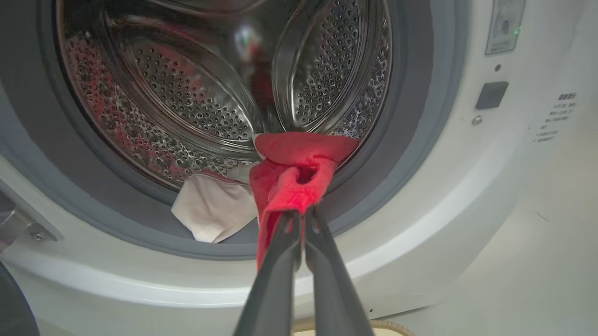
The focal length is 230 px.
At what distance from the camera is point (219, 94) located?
1.572 ft

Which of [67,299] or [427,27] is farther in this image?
[67,299]

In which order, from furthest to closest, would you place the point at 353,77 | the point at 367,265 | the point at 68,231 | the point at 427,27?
the point at 353,77, the point at 367,265, the point at 68,231, the point at 427,27

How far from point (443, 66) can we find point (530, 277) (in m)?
0.684

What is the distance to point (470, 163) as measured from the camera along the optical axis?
0.202m

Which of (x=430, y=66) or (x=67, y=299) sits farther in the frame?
(x=67, y=299)

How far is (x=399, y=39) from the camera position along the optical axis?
166 millimetres

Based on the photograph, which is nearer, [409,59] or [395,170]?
[409,59]

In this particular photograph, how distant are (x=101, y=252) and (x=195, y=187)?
0.361ft

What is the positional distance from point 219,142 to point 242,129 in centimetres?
6.6

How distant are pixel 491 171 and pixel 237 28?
16.73 inches

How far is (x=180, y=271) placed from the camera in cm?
25.4

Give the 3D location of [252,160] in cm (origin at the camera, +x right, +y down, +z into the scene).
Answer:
(-11.2, -4.3, 54.4)

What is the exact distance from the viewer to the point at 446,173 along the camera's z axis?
0.700 feet

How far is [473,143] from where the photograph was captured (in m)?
0.194

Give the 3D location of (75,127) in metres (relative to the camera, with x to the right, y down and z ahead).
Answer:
(-0.194, -0.045, 0.189)

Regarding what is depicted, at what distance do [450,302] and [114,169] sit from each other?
70.5cm

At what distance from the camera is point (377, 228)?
0.838 feet

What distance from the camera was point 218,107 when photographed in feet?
1.644

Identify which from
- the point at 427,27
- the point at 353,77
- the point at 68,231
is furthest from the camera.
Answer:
the point at 353,77

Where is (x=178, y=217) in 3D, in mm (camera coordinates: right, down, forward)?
(-130, 42, 244)

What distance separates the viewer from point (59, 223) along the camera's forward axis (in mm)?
184

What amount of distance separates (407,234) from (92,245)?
1.085 feet
